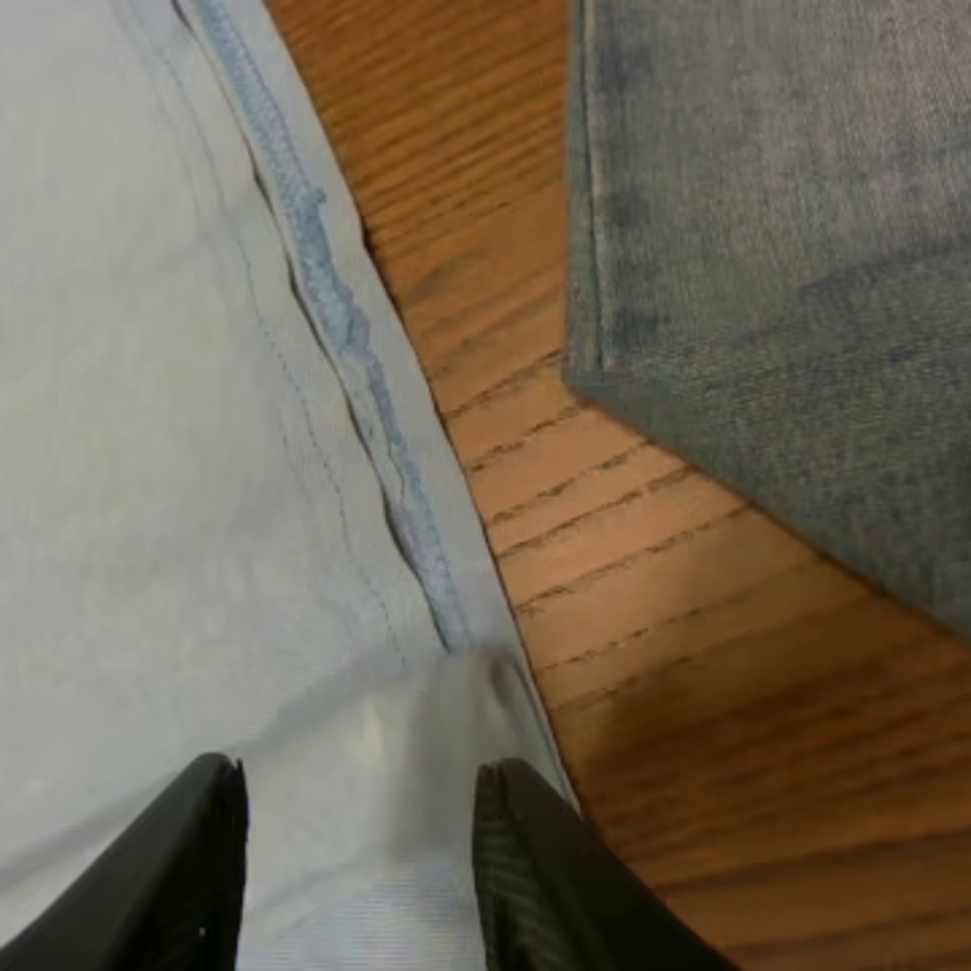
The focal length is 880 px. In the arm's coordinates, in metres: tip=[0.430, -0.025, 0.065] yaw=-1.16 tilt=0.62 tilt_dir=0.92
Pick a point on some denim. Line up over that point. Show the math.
Denim: pixel (899, 203)
Where the gripper would land: (482, 712)
Error right in the picture: about 0.071 m
Error up in the picture: about 0.088 m
Picture right, in the arm's axes = (cos(yaw), sin(yaw)) = (cos(-1.16), sin(-1.16)) = (0.399, -0.917)
Picture up, in the arm's axes = (-sin(yaw), cos(yaw)) = (0.917, 0.399)
Move = error right * picture right + error up * picture up = 0.071 * (0.399, -0.917) + 0.088 * (0.917, 0.399) = (0.109, -0.030) m
Target = tip + move = (0.430, -0.025) + (0.109, -0.030) = (0.539, -0.055) m
Length of the move = sqrt(0.109^2 + (-0.030)^2) = 0.113 m
Lined up before the move (within 0.02 m)? 0.113 >= 0.02, so no
